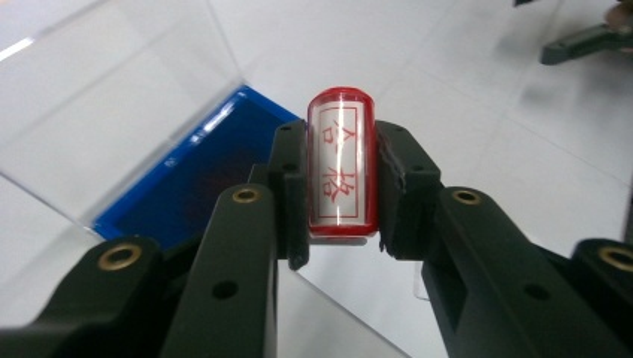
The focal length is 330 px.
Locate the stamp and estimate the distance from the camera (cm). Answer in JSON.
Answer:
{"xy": [339, 169], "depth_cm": 9.7}

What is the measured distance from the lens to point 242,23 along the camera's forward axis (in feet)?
0.93

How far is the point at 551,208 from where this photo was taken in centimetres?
23.2

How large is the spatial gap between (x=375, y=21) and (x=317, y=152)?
256 millimetres

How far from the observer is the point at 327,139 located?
0.10 m

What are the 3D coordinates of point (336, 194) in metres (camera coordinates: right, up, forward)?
(0.006, -0.005, 0.097)

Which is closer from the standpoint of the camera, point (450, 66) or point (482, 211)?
point (482, 211)

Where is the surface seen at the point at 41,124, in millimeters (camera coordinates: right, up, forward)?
(-185, 37, 215)

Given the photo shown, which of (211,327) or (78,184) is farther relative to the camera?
(78,184)

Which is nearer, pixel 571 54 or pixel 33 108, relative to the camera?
pixel 33 108

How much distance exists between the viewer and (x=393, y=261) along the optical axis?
0.20 metres

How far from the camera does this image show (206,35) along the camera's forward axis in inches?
9.45

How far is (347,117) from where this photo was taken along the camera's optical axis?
3.90 inches

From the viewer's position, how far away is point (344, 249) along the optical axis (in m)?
0.20

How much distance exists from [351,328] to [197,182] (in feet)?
0.41

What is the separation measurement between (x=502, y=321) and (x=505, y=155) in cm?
23.3

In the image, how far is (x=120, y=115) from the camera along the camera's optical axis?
0.23 m

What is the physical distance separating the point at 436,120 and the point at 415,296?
14.0 centimetres
